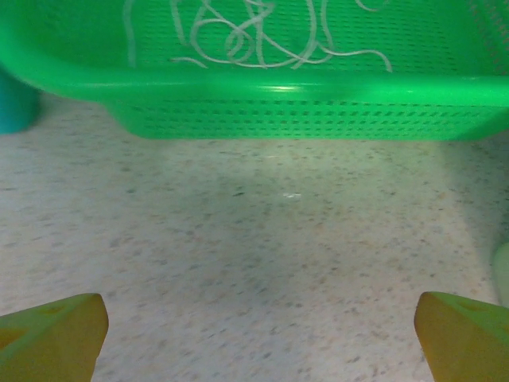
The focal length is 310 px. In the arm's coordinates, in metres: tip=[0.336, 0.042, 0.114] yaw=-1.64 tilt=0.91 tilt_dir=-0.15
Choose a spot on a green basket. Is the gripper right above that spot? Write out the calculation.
Green basket: at (446, 47)
Where the gripper would land: (243, 325)
Offset right in the picture ≈ 0.183 m
Offset up in the picture ≈ 0.232 m
Picture right, in the arm's axes = (cos(yaw), sin(yaw)) = (cos(-1.64), sin(-1.64)) = (-0.069, -0.998)
Picture up, in the arm's axes = (-sin(yaw), cos(yaw)) = (0.998, -0.069)
Move = offset right · picture right + offset up · picture up = 0.183 · (-0.069, -0.998) + 0.232 · (0.998, -0.069) = (0.219, -0.199) m
New position = tip + move = (0.336, 0.042) + (0.219, -0.199) = (0.555, -0.157) m
Length of the move = √(0.219² + (-0.199)²) = 0.296 m
Lined up (within 0.02 m)? 0.296 ≥ 0.02, so no
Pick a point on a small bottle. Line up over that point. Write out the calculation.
Small bottle: at (18, 97)
Where the gripper would land: (243, 325)
Offset right in the picture ≈ -0.145 m
Offset up in the picture ≈ 0.132 m
Picture right, in the arm's axes = (cos(yaw), sin(yaw)) = (cos(-1.64), sin(-1.64)) = (-0.069, -0.998)
Picture up, in the arm's axes = (-sin(yaw), cos(yaw)) = (0.998, -0.069)
Move = offset right · picture right + offset up · picture up = -0.145 · (-0.069, -0.998) + 0.132 · (0.998, -0.069) = (0.142, 0.136) m
New position = tip + move = (0.336, 0.042) + (0.142, 0.136) = (0.478, 0.178) m
Length of the move = √(0.142² + 0.136²) = 0.197 m
Lined up to begin with (within 0.02 m)? 0.197 ≥ 0.02, so no
